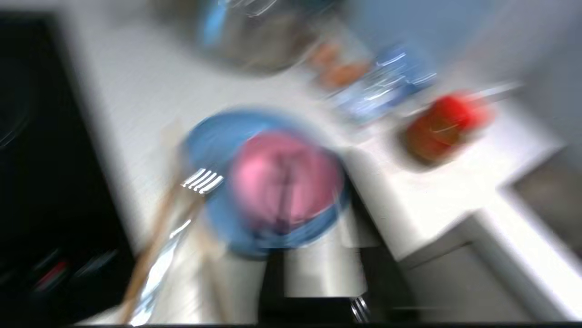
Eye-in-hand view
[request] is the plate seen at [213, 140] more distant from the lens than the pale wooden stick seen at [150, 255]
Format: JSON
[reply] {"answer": true}
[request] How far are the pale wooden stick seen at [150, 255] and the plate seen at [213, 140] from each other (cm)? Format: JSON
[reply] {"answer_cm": 13.9}
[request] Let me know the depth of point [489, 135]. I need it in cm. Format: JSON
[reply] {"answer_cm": 65.4}
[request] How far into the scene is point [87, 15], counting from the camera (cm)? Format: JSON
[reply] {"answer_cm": 44.4}
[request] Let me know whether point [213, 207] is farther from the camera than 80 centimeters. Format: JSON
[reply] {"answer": false}
